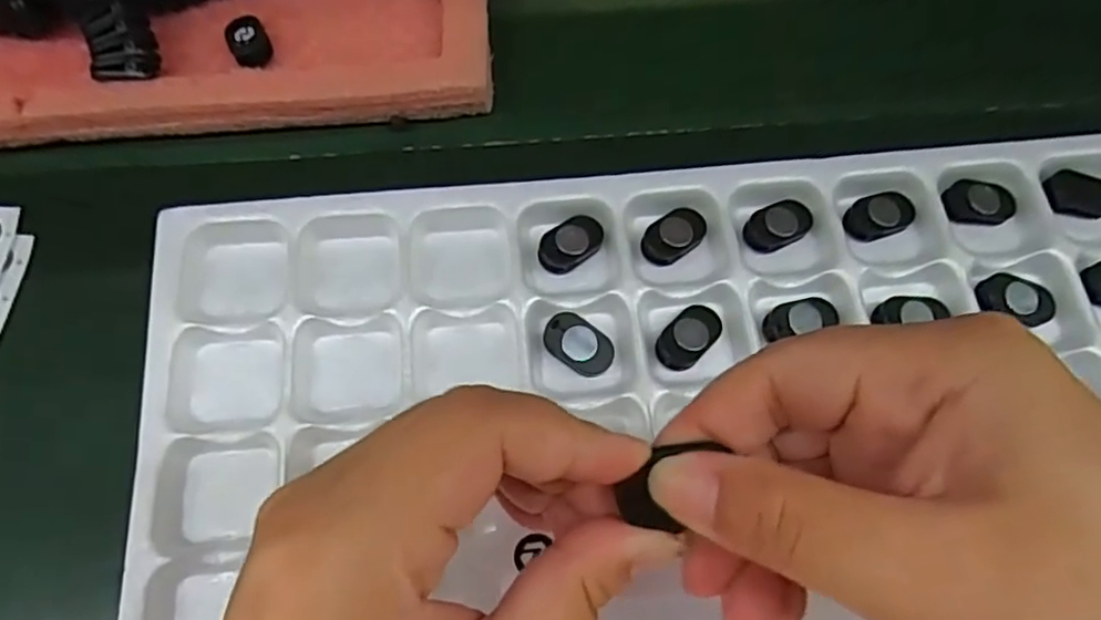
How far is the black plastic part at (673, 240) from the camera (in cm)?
29.7
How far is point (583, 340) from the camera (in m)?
0.28
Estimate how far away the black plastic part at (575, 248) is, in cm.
29.6
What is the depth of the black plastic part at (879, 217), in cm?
30.1
